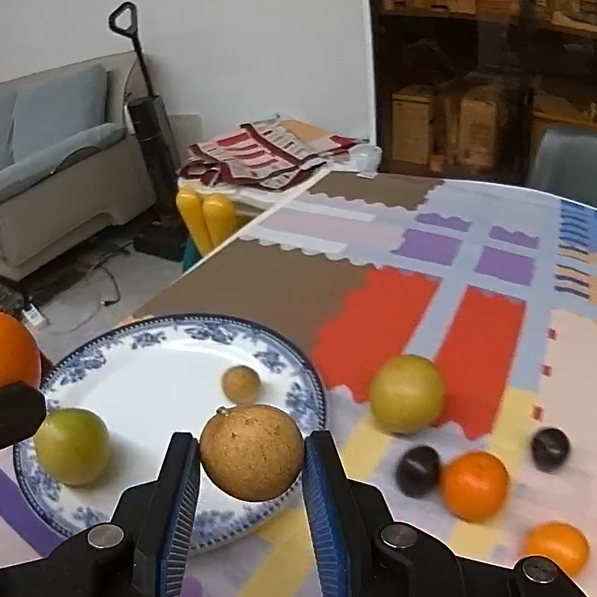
[request] Scanning the image like a line of English text, which would you come to first, the yellow-green fruit at (408, 390) or the small brown fruit at (249, 446)?
[reply] the small brown fruit
[request] When carrying the yellow-green fruit at (408, 390) past obstacles, does the arm need more clearance than with the small brown fruit at (249, 446)?
[reply] yes
[request] Which would use up less space in a suitcase: the small brown fruit at (249, 446) or the yellow-green fruit at (408, 390)?
[reply] the small brown fruit
[request] From the viewpoint of someone looking back toward the camera, is the yellow-green fruit at (408, 390) left of the small brown fruit at (249, 446)?
[reply] yes
[request] If the photo were rotated a quarter turn clockwise, would the blue-and-white plate at (150, 376) end up nearer the top or bottom?
[reply] top
